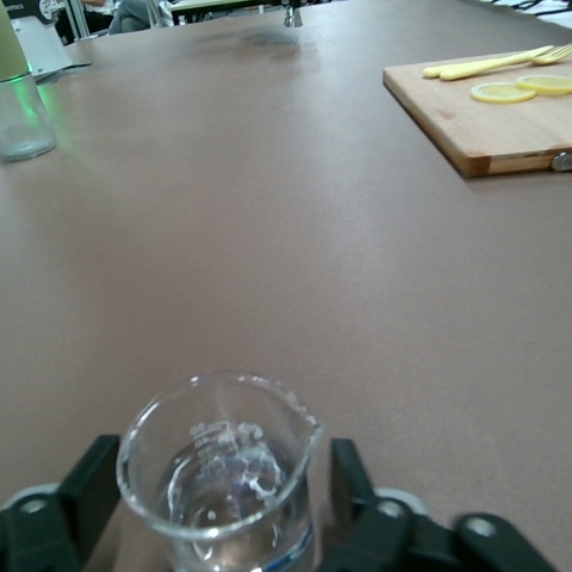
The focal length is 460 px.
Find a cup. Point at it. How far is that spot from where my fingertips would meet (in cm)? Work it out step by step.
Where the fingertips would meet: at (228, 455), depth ≈ 16.4 cm
Cup: at (212, 464), depth ≈ 15.3 cm
Ahead = object depth − fingertip depth = 15.3 − 16.4 = -1.1 cm
Right of the fingertips ≈ -0.5 cm
Down from the fingertips ≈ -0.1 cm
Straight-line distance = √(ahead² + right² + down²) = √((-1.1)² + (-0.5)² + (-0.1)²) = 1.2 cm
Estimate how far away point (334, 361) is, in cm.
21.2
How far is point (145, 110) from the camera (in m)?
0.64
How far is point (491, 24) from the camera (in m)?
0.85
